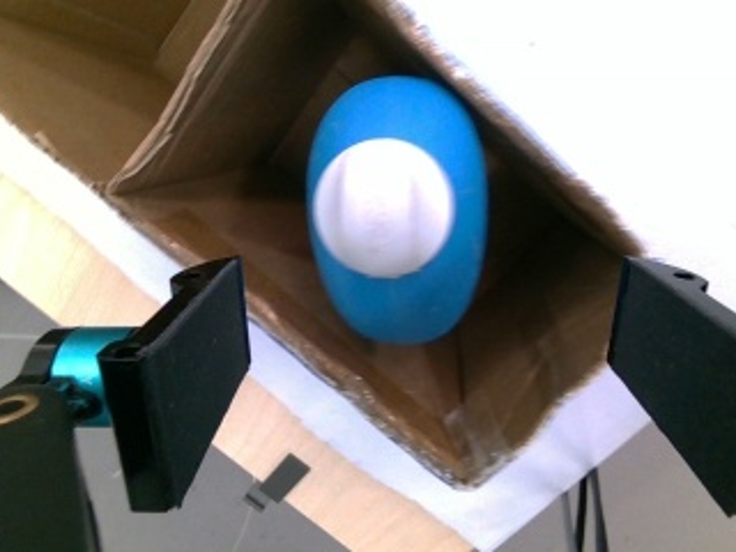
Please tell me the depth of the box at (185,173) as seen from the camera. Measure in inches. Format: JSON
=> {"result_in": 7.6}
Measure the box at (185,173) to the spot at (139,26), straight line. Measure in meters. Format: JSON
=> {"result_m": 0.141}
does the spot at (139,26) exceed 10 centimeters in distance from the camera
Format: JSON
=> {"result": true}
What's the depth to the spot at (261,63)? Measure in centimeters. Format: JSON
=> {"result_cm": 18.3}
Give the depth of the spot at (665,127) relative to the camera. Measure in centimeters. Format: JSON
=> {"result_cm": 27.9}
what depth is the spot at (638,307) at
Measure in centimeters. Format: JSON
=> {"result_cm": 9.3}
